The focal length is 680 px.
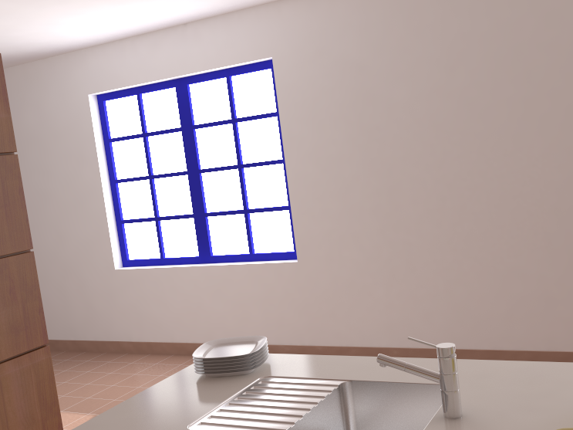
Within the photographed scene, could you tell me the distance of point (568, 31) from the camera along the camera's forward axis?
3.81m

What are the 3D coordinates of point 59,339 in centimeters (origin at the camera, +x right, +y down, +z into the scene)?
(-201, 110, 610)

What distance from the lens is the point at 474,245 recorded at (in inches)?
166

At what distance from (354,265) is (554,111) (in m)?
1.61

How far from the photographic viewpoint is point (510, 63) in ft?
13.1

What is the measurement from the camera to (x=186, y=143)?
5.28 m

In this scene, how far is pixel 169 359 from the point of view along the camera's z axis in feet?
17.6

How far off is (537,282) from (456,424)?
2765mm

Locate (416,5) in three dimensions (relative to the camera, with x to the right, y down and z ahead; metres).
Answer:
(0.80, -1.28, 4.20)

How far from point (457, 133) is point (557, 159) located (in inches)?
23.8

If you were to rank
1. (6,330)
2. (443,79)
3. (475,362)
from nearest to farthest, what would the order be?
(475,362) → (6,330) → (443,79)

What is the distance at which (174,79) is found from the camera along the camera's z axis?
5248 mm

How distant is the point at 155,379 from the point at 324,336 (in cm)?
125

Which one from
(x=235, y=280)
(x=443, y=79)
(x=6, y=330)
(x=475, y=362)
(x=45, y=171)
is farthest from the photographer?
(x=45, y=171)

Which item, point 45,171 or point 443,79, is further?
point 45,171

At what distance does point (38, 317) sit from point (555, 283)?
2879 millimetres

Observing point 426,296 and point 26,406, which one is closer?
point 26,406

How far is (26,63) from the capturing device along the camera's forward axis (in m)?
5.83

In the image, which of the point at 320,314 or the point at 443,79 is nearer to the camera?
the point at 443,79

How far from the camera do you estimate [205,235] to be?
17.4ft

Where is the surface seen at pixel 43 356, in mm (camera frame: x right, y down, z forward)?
(-1005, 585, 2846)

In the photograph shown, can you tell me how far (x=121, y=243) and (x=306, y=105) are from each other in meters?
2.10

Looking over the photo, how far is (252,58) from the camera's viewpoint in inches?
189
